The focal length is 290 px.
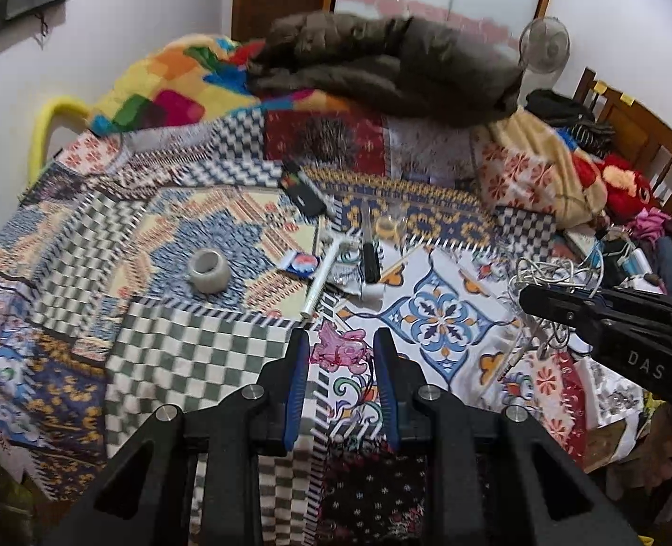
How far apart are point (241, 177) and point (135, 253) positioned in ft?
0.554

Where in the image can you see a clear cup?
(392, 223)

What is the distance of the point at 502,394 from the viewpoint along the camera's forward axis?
213mm

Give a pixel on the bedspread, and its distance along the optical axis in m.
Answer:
(191, 362), 0.206 m

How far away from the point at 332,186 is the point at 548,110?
1227mm

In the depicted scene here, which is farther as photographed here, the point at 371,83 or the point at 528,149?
the point at 528,149

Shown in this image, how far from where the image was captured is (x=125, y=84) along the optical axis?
455mm

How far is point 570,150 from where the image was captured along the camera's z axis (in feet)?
1.733

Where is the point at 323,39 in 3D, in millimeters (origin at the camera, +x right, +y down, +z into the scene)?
(-26, -418, 395)

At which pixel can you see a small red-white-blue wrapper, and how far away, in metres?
(302,263), 0.272 metres

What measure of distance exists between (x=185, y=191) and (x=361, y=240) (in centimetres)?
23.8

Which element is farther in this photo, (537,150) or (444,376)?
(537,150)

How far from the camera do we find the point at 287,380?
8.6 centimetres

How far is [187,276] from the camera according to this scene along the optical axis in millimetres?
255

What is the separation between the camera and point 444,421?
0.065m

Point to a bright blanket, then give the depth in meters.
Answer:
(172, 83), 0.468 meters

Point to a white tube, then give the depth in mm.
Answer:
(323, 277), 253 mm

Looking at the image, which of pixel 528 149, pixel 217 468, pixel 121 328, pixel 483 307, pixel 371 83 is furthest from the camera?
pixel 528 149

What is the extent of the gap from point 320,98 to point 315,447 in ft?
1.566

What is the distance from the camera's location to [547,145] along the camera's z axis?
0.480 meters

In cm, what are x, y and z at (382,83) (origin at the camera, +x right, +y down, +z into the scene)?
(7.2, -29.9, 38.4)

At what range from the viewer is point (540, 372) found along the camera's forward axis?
29.0cm
